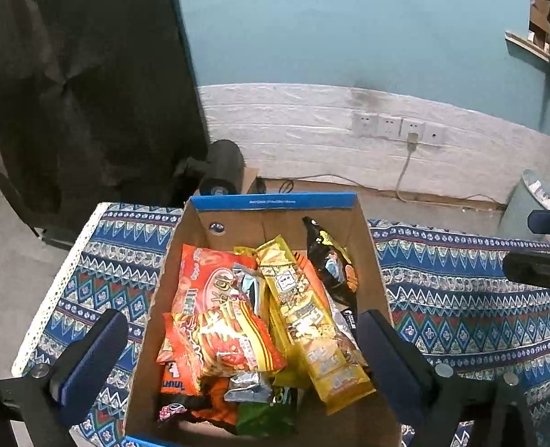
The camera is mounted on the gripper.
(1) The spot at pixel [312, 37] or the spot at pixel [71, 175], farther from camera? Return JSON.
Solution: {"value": "spot at pixel [312, 37]"}
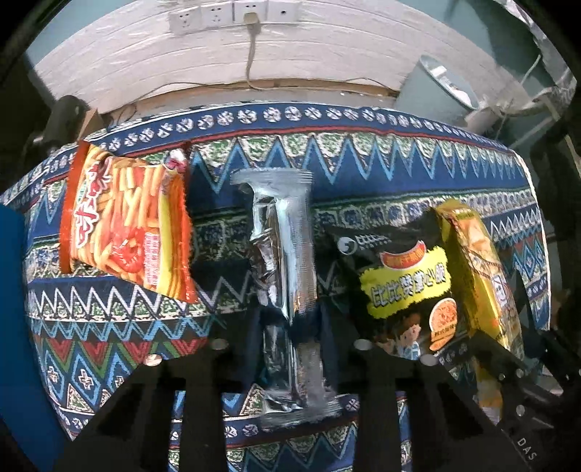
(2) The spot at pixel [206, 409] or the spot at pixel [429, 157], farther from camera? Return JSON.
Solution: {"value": "spot at pixel [429, 157]"}
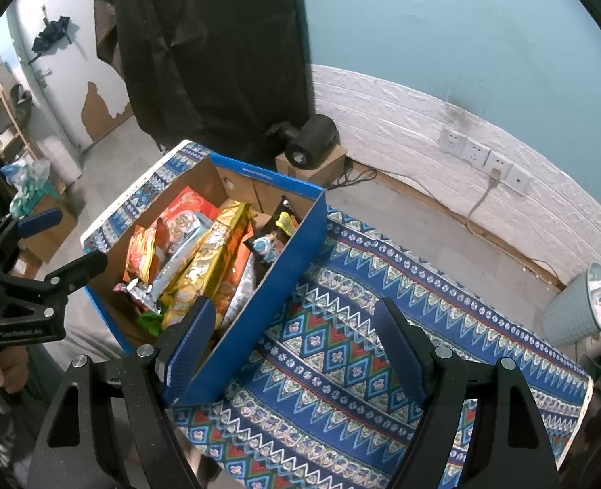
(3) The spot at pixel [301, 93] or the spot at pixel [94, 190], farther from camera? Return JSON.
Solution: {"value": "spot at pixel [94, 190]"}
